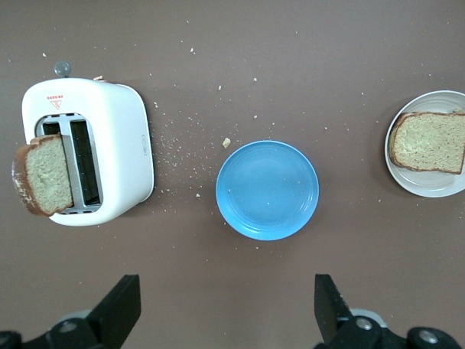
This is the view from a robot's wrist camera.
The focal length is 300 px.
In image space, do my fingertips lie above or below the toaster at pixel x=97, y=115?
Below.

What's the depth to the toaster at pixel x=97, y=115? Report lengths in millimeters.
424mm.

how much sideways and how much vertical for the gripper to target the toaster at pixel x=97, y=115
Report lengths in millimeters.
Left: 206mm, then up: 115mm.

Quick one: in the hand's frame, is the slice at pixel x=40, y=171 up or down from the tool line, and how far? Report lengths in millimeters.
Up: 39mm.

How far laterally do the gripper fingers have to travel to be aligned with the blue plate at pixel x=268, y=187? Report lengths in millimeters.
Right: 51mm.

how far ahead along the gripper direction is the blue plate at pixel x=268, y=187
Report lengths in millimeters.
425mm.

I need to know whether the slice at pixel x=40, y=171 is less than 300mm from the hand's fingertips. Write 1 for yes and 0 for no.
0

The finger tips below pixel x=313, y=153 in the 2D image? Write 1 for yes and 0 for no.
1.

